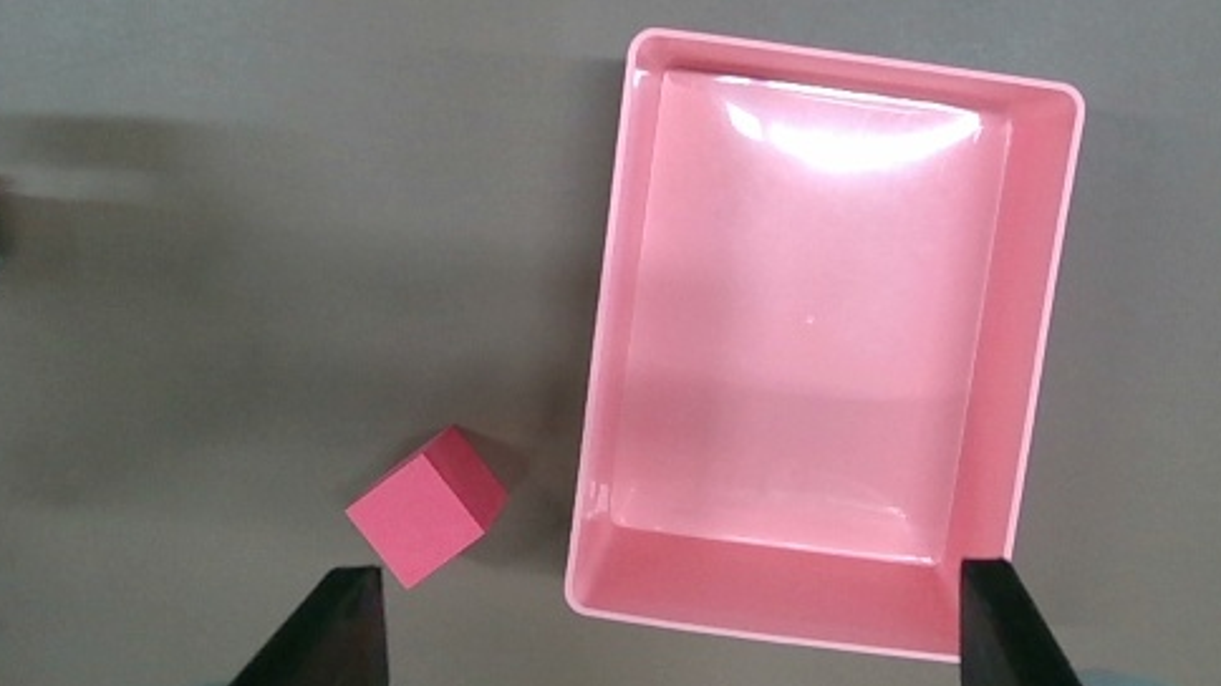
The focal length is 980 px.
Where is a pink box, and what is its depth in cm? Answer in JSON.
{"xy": [437, 503], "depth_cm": 56.9}
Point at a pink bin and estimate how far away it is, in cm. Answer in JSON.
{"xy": [828, 263], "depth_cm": 61.3}
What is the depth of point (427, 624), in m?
0.641
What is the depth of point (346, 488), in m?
0.633
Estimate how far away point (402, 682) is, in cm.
64.5
